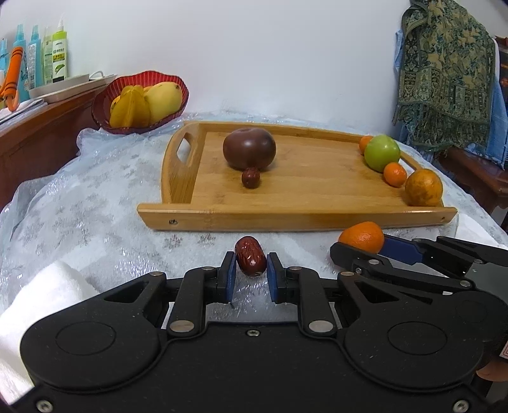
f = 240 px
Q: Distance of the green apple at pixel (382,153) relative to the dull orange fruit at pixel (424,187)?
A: about 9.9 centimeters
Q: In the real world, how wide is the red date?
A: about 2.1 centimeters
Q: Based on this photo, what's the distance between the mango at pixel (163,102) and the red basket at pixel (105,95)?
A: about 17.7 centimeters
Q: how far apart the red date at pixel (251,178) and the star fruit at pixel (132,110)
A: about 28.2 centimeters
